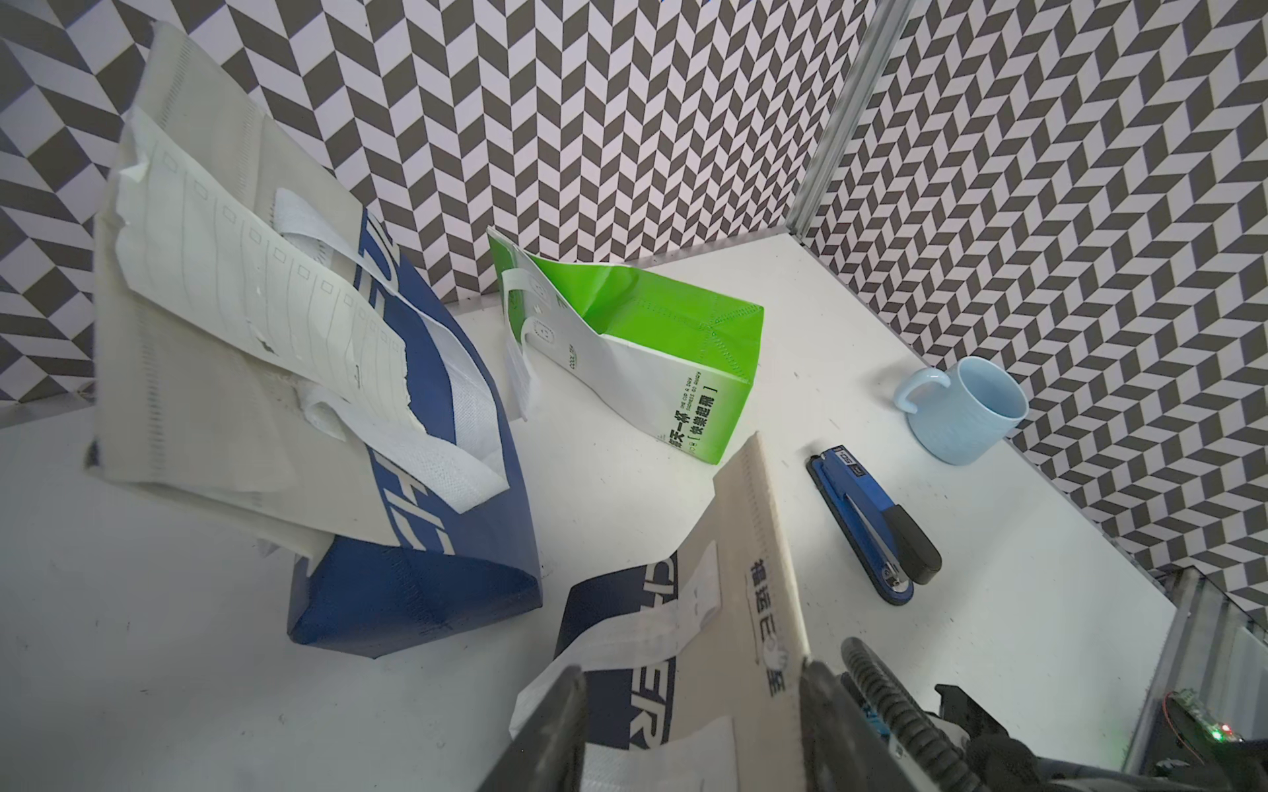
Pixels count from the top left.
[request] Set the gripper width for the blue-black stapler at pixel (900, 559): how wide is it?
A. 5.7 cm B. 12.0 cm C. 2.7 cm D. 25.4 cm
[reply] A
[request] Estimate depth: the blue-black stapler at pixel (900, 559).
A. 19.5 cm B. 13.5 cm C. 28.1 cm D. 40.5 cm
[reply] D
